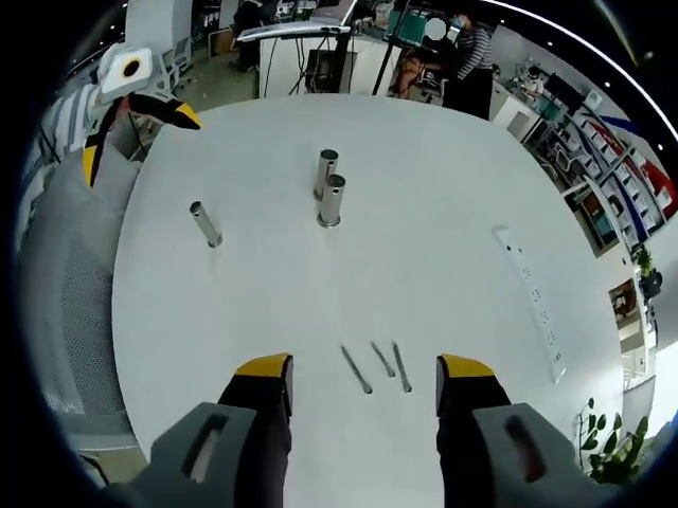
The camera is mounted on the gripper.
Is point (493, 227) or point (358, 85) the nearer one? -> point (493, 227)
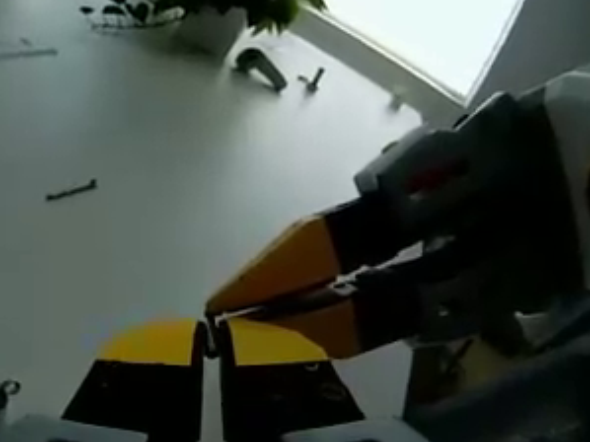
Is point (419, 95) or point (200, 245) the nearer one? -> point (200, 245)
